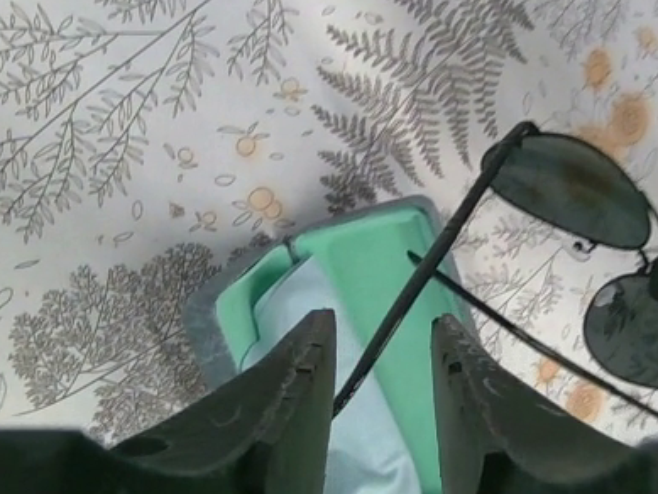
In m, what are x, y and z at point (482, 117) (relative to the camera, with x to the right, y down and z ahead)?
(0.081, -0.068, 0.339)

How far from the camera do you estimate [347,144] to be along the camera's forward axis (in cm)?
31.2

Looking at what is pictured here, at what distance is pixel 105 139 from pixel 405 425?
187 mm

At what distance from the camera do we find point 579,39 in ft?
1.176

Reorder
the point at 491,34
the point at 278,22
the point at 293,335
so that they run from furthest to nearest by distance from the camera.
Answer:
1. the point at 491,34
2. the point at 278,22
3. the point at 293,335

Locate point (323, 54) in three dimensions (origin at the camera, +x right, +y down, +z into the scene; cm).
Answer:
(-0.2, -8.8, 30.4)

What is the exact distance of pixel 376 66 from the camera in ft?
1.031

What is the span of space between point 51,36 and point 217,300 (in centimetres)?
12.3

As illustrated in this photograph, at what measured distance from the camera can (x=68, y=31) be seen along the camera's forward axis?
0.265 meters

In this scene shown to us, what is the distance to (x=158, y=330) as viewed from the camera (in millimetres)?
287

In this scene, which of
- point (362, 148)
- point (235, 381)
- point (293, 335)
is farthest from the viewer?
point (362, 148)

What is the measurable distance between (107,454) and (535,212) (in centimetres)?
21.5

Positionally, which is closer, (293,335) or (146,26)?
(293,335)

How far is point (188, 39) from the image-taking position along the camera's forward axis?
282mm

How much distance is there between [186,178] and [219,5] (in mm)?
75

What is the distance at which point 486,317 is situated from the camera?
1.148 feet

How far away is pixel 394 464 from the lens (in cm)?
31.7

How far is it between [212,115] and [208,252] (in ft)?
0.194

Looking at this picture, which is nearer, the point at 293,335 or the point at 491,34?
the point at 293,335

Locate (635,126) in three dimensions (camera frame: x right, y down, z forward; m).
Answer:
(0.184, -0.073, 0.380)

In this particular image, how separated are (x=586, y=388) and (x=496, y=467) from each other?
35.3 centimetres

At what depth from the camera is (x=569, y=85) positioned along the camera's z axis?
0.359 meters

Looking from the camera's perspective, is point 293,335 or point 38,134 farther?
point 38,134
